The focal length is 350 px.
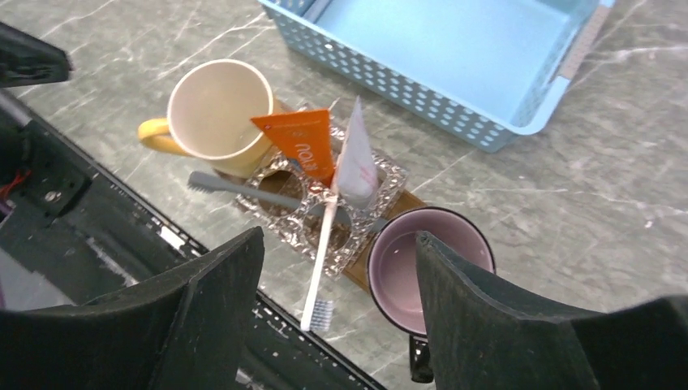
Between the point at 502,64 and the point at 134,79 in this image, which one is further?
the point at 134,79

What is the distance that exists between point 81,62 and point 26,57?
15.69 inches

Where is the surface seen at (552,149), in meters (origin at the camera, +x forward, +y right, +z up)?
(0.368, 0.213, 0.047)

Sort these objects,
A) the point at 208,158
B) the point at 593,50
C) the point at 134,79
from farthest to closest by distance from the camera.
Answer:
the point at 134,79 > the point at 593,50 > the point at 208,158

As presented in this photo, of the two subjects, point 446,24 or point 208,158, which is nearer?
point 208,158

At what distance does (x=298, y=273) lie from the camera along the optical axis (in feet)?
1.185

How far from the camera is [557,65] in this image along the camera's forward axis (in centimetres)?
31.9

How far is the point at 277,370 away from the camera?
0.342 metres

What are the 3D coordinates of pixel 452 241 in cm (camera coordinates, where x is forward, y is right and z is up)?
(26.9, 7.8, -3.7)

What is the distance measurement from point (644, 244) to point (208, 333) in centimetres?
41.2

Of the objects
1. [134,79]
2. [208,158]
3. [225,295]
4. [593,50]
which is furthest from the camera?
[134,79]

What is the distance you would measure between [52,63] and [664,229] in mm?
479

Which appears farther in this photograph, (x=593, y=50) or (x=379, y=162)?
(x=593, y=50)

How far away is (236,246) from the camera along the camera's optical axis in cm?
11.8

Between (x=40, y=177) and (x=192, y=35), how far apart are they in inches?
9.32

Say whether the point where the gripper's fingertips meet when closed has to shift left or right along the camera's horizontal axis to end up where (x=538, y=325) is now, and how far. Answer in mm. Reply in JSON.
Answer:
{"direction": "right", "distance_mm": 33}

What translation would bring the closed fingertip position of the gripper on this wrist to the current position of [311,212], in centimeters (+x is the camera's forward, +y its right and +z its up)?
(11.8, -2.3, 0.4)

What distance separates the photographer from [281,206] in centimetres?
26.9

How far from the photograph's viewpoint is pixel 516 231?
1.162 ft

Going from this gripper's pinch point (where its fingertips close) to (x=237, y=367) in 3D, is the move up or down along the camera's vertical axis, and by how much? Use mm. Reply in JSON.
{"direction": "down", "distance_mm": 41}

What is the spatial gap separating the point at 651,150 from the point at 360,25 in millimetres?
340

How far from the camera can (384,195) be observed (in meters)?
0.260

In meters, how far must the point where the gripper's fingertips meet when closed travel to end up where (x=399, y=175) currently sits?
0.124

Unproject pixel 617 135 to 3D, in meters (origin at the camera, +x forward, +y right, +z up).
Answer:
(0.366, 0.281, 0.061)

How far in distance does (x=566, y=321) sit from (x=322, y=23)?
1.422 feet

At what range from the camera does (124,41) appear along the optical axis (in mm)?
431

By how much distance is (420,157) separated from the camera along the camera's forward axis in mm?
376
